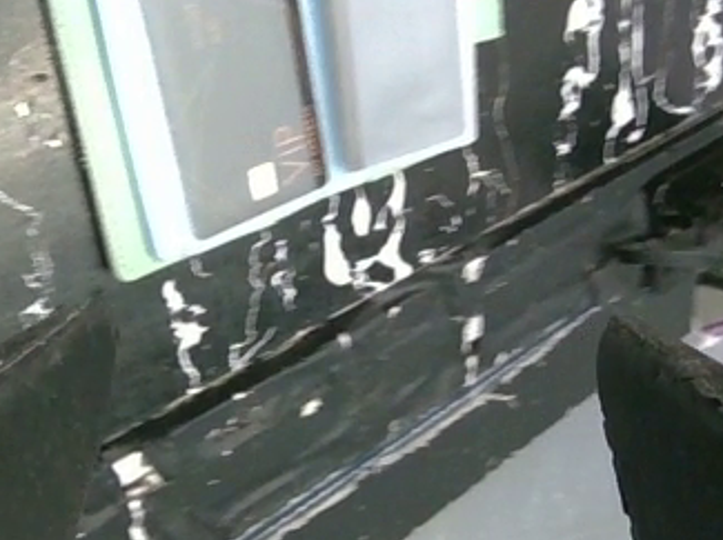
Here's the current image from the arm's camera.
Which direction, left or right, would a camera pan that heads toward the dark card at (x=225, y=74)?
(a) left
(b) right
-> a
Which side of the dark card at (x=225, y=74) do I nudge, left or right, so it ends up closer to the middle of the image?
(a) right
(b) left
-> b
